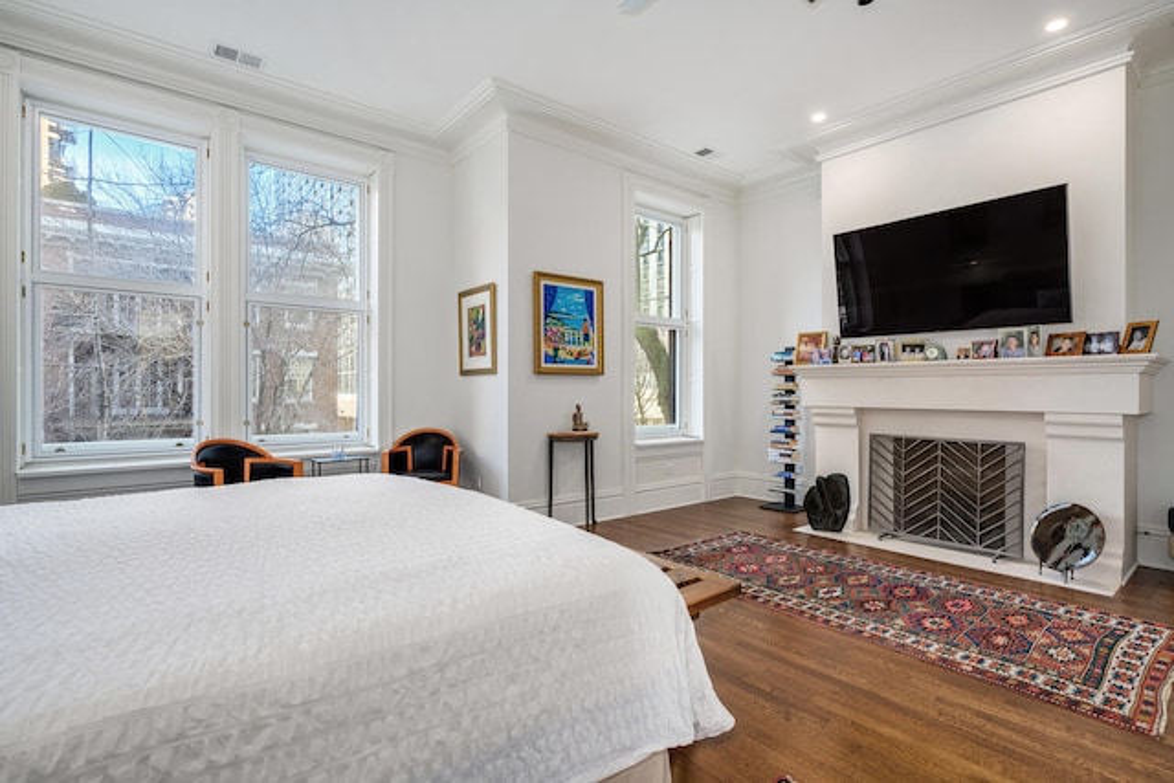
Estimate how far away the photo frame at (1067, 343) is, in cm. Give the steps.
Opposite edges: (1045, 343), (1084, 343)
Physical size ≈ 23.2 cm
Size in the image = 1084 - 1045 = 39 px
Focal length ≈ 580 px
Distance = focal length * physical size / size in the image = 580 * 23.2 / 39 = 345.0 cm
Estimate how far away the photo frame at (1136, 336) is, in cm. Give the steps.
Opposite edges: (1120, 353), (1158, 319)
Physical size ≈ 28.3 cm
Size in the image = sqrt((1158 - 1120)^2 + (353 - 319)^2) = 51 px
Distance = focal length * physical size / size in the image = 580 * 28.3 / 51 = 321.8 cm
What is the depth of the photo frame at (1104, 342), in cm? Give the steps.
Opposite edges: (1084, 344), (1119, 342)
Physical size ≈ 20.6 cm
Size in the image = sqrt((1119 - 1084)^2 + (344 - 342)^2) = 35 px
Distance = focal length * physical size / size in the image = 580 * 20.6 / 35 = 341.4 cm
